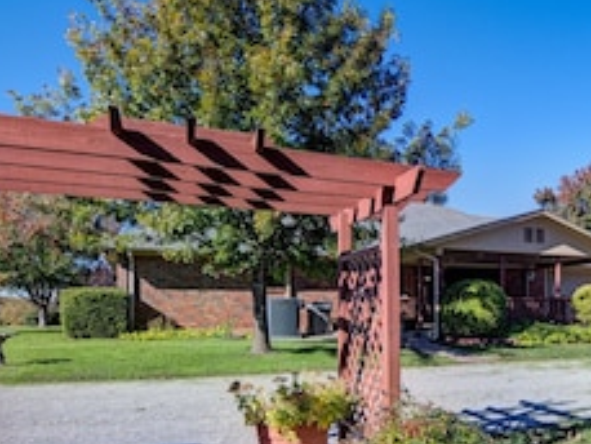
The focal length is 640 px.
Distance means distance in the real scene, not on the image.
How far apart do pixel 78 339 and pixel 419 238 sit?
1054 cm

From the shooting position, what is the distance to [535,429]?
6592 millimetres

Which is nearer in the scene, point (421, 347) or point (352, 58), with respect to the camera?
point (352, 58)

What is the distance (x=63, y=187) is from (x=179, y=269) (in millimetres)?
17993

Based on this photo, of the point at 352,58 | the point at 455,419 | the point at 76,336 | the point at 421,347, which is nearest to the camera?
the point at 455,419

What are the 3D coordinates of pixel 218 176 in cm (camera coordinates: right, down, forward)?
(-47, -29, 505)

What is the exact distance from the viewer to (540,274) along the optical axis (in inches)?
902

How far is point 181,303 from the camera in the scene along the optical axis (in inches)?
913

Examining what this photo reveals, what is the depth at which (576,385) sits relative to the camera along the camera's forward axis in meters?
9.87

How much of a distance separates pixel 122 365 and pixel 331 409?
9309mm

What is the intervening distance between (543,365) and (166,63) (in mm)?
9327

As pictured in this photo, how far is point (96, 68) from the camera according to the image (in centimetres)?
1410

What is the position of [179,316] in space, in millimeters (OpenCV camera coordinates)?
(-3492, 3284, 23118)

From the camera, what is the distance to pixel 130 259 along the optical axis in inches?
889

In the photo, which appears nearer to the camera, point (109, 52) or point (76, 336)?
point (109, 52)

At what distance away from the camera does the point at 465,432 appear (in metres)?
4.00

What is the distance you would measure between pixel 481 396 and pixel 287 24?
25.3 ft

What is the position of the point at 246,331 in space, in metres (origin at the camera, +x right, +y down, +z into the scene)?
(-1.39, 3.81, 22.75)

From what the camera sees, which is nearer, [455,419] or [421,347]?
[455,419]

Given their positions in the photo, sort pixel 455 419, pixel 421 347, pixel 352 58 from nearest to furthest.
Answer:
1. pixel 455 419
2. pixel 352 58
3. pixel 421 347

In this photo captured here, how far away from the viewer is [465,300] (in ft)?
55.9

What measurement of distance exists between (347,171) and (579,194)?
164ft

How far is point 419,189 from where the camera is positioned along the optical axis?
4562 mm
